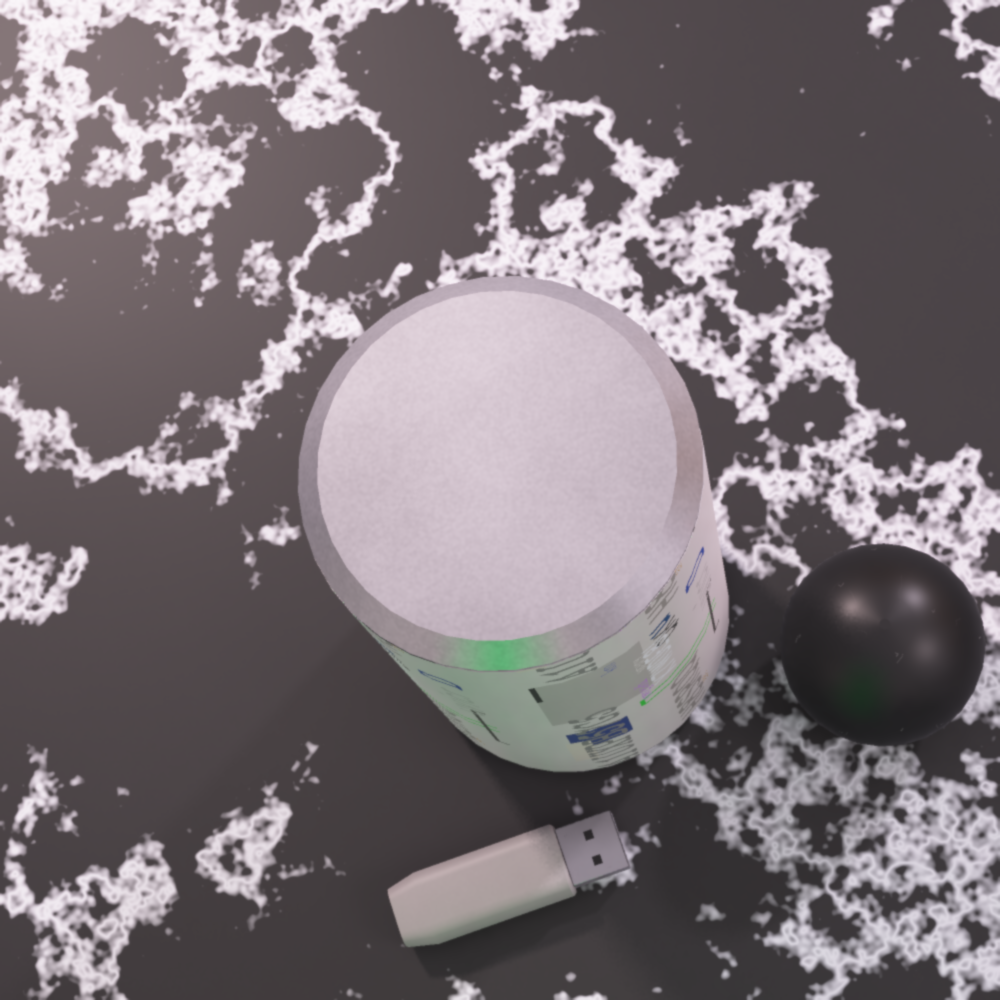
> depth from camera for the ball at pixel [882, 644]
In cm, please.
About 44.7 centimeters.
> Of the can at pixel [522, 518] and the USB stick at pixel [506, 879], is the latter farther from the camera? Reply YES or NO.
YES
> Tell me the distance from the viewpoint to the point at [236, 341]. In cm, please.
52.2 centimeters.
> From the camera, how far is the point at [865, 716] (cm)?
Close to 45.3 centimeters.
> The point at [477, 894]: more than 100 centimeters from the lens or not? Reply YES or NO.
NO
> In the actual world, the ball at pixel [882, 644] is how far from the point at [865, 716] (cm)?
Around 1.5 centimeters.
